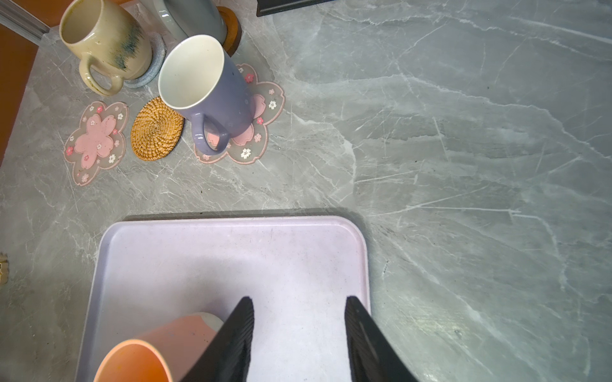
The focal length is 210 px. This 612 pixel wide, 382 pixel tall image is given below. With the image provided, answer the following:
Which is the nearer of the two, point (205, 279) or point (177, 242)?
point (205, 279)

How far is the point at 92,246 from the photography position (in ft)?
1.12

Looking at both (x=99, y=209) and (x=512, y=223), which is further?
(x=99, y=209)

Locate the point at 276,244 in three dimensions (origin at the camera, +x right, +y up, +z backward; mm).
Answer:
(-28, -66, -261)

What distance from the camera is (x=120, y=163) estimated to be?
1.195ft

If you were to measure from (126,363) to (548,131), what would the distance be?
0.46m

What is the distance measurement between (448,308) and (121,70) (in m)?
0.53

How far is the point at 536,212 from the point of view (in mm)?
203

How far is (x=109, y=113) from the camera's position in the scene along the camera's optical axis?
1.296ft

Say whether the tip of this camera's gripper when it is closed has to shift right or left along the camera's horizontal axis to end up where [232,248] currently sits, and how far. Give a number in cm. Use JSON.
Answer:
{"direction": "left", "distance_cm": 8.6}

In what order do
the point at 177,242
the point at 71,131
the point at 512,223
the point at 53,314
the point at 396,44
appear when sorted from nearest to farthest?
the point at 512,223
the point at 396,44
the point at 177,242
the point at 53,314
the point at 71,131

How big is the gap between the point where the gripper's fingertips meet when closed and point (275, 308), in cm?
17.3

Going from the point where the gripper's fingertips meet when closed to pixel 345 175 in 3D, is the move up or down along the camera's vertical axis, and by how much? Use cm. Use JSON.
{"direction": "up", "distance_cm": 6.3}

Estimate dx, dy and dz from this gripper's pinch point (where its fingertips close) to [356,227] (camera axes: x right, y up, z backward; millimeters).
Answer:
(60, 10, -133)

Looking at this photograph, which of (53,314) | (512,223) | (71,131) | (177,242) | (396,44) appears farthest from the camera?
(71,131)

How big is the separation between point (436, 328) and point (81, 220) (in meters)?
0.53

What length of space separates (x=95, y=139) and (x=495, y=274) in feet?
2.00

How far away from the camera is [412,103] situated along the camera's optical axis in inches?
10.02

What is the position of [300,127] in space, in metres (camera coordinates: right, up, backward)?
(0.001, 0.074, -0.288)

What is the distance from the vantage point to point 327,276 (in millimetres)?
238

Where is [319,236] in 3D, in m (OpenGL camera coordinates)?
(0.023, -0.054, -0.249)

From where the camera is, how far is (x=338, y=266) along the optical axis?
0.777 feet

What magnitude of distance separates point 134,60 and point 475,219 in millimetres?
510

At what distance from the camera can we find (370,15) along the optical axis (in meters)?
0.29

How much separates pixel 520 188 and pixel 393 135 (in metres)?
0.13

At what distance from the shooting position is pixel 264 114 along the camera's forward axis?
0.30 m

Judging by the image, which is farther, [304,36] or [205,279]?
[304,36]
